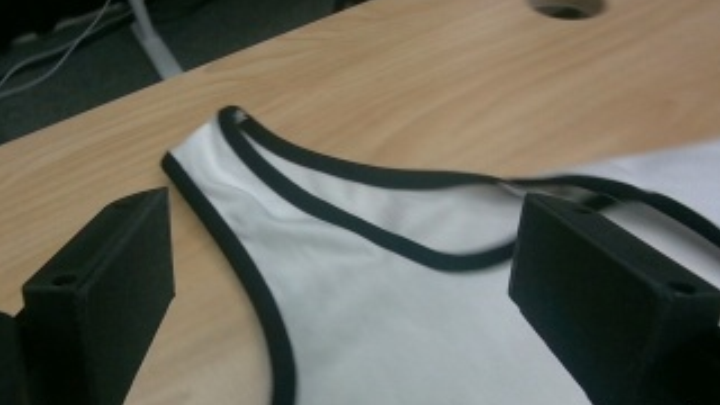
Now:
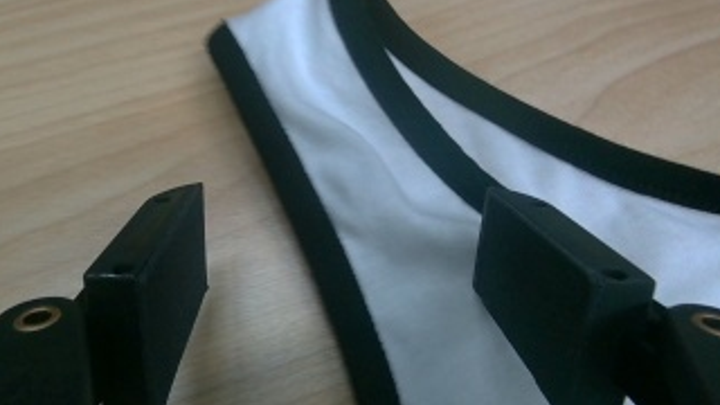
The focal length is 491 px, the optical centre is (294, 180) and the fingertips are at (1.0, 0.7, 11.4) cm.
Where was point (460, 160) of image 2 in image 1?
[301, 193]
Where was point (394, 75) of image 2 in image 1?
[261, 159]
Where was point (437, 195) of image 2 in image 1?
[289, 212]
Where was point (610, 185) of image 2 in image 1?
[386, 189]
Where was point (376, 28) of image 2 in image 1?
[251, 137]
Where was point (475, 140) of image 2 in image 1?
[312, 182]
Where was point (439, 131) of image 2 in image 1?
[288, 181]
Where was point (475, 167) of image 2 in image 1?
[310, 195]
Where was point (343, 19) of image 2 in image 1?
[229, 137]
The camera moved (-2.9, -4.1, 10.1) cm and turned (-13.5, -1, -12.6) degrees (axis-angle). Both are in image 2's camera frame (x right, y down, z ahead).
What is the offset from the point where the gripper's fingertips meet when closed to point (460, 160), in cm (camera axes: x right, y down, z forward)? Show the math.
Match in image 1: (301, 193)
Lens distortion: small
Without the rotation = (301, 193) rotated by (13.5, 1, 12.6) degrees = (320, 79)
Shift in x = 320 - 460 = -140 px
Pixels from centre = 320 - 294 = 26 px
Depth = (focal length * move right - pixels from centre * move ahead) / shift = (491 * (-2.9) - 26 * 10.1) / (-140) = (-1423.9 - 262.6) / (-140) = -1686.5 / (-140) = 12.0 cm
Right of the camera = (x - centre x) * depth / focal length = (460 - 294) * 12.0 / 491 = 4.1 cm
Down from the camera = (y - centre y) * depth / focal length = (160 - 180) * 12.0 / 491 = -0.5 cm
From the fingertips = (right, down, depth) - fingertips = (4.1, -0.5, 12.0) - (1.0, 0.7, 11.4) = (3.1, -1.2, 0.6) cm
Between the fingers? maybe
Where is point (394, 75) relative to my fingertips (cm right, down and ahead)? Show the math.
Match in image 1: (261, 159)
Lens distortion: small
Without the rotation = (261, 159) rotated by (13.5, 1, 12.6) degrees = (287, 35)
Shift in x = 287 - 394 = -107 px
Pixels from centre = 287 - 294 = -7 px
Depth = (focal length * move right - pixels from centre * move ahead) / shift = (491 * (-2.9) - (-7) * 10.1) / (-107) = (-1423.9 - (-70.7)) / (-107) = -1353.2 / (-107) = 12.6 cm
Right of the camera = (x - centre x) * depth / focal length = (394 - 294) * 12.6 / 491 = 2.6 cm
Down from the camera = (y - centre y) * depth / focal length = (75 - 180) * 12.6 / 491 = -2.7 cm
From the fingertips = (right, down, depth) - fingertips = (2.6, -2.7, 12.6) - (1.0, 0.7, 11.4) = (1.6, -3.4, 1.2) cm
Between the fingers? no
